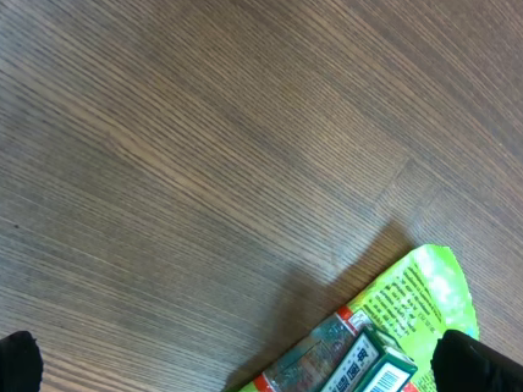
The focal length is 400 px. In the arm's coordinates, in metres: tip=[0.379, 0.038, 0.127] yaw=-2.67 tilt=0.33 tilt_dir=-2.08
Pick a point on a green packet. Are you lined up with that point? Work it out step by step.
Green packet: pixel (413, 302)
Where the gripper would land: (170, 205)
Error right in the image ≈ 0.160 m
Error up in the image ≈ -0.072 m
Image right, in the arm's axes = (cos(yaw), sin(yaw)) = (cos(-2.67), sin(-2.67)) = (-0.891, -0.454)
Image up, in the arm's axes = (-sin(yaw), cos(yaw)) = (0.454, -0.891)
Move = error right * image right + error up * image up = 0.160 * (-0.891, -0.454) + (-0.072) * (0.454, -0.891) = (-0.175, -0.008) m
Goal = tip + move = (0.379, 0.038) + (-0.175, -0.008) = (0.204, 0.030) m
Length of the move = sqrt((-0.175)^2 + (-0.008)^2) = 0.175 m
Lined up (within 0.02 m)? 0.175 >= 0.02, so no
